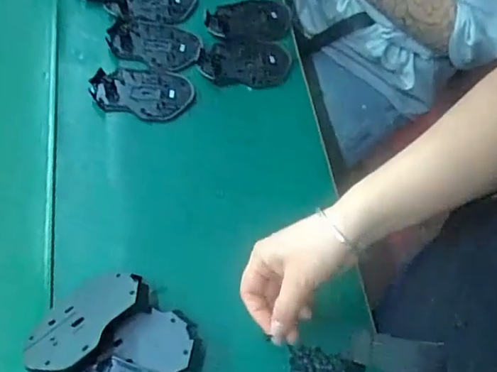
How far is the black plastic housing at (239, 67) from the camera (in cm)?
66.2
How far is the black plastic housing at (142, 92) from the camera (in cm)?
62.3
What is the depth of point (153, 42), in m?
0.661
